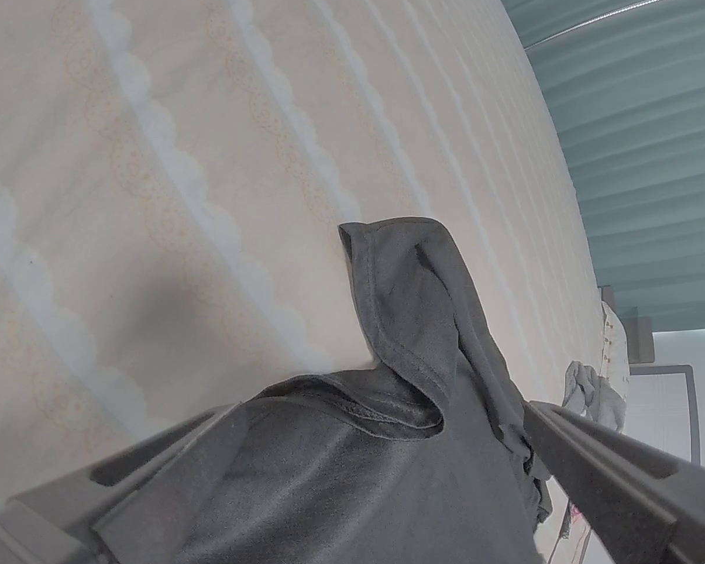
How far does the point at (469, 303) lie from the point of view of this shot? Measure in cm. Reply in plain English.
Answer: Along the camera's viewing axis, the point at (469, 303) is 22.7 cm out.
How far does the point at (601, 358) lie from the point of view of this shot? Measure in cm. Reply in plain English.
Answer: Along the camera's viewing axis, the point at (601, 358) is 94.8 cm out.
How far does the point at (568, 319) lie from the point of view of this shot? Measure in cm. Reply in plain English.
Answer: Along the camera's viewing axis, the point at (568, 319) is 56.8 cm out.
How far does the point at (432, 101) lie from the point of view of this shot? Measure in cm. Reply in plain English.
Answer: Along the camera's viewing axis, the point at (432, 101) is 26.4 cm out.
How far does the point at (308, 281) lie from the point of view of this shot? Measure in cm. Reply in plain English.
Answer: Along the camera's viewing axis, the point at (308, 281) is 16.1 cm out.
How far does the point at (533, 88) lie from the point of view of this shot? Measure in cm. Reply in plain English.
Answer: Along the camera's viewing axis, the point at (533, 88) is 71.6 cm out.
